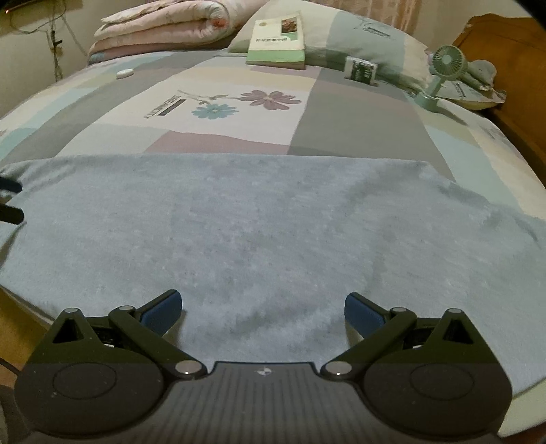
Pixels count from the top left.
1. From where this photo was taken, how far away is the grey garment near column 259, row 218?
About 207 mm
2. What's the straight distance from the book near column 278, row 42 over to the grey garment near column 259, row 218?
About 683 mm
3. How far back from the lens is the bed near column 358, row 113?
About 400 mm
